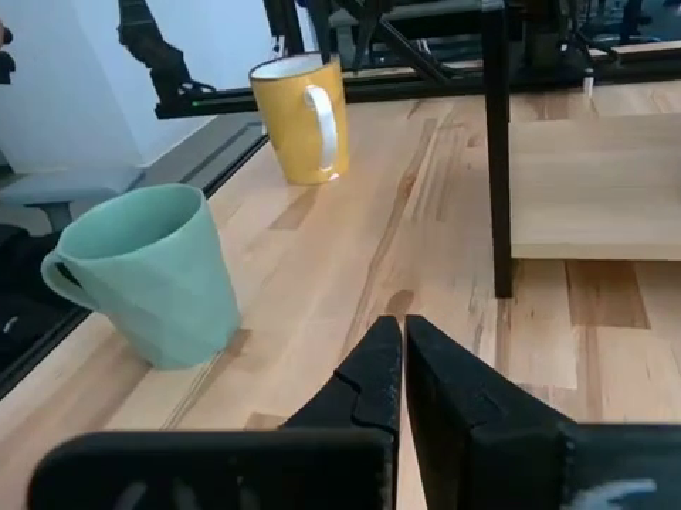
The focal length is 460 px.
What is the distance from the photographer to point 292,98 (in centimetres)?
43.5

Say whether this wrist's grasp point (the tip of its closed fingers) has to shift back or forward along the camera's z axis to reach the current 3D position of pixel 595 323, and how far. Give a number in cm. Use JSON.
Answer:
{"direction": "forward", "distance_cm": 16.7}

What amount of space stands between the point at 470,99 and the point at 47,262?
54.1cm

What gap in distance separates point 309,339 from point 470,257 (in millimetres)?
138

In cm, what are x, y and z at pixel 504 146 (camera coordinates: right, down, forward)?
(8.8, -5.8, 24.5)

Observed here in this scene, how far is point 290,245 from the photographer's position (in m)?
0.410

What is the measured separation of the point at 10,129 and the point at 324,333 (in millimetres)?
3473

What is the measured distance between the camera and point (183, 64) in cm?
79.9

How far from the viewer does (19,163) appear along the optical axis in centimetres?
313.0

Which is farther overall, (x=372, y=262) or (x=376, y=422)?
(x=372, y=262)

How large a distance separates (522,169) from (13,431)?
39.3 centimetres

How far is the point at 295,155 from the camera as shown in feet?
1.564

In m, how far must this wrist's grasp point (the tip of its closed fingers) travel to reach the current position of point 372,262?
0.261

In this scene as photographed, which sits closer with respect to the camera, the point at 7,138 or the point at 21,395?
the point at 21,395

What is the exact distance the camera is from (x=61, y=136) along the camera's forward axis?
9.548 ft

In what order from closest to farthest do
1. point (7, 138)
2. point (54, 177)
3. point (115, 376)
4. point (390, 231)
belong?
point (115, 376) → point (390, 231) → point (54, 177) → point (7, 138)

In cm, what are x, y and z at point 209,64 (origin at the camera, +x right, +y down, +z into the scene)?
(-76.2, -111.2, 271.8)

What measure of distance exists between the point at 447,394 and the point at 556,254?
0.787ft

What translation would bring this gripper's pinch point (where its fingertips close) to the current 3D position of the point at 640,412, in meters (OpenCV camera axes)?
(0.136, 0.061, 0.116)

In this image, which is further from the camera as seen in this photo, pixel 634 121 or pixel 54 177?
pixel 54 177

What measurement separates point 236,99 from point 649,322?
694mm

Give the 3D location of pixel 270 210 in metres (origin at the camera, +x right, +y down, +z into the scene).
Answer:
(-0.071, -0.045, 0.472)

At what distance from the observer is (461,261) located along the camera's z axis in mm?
349

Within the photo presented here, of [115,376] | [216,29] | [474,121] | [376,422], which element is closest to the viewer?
[376,422]

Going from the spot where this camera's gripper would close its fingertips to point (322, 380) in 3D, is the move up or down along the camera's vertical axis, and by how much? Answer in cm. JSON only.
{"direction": "down", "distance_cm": 5.7}

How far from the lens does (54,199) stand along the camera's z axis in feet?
2.661

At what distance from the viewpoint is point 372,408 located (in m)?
0.063
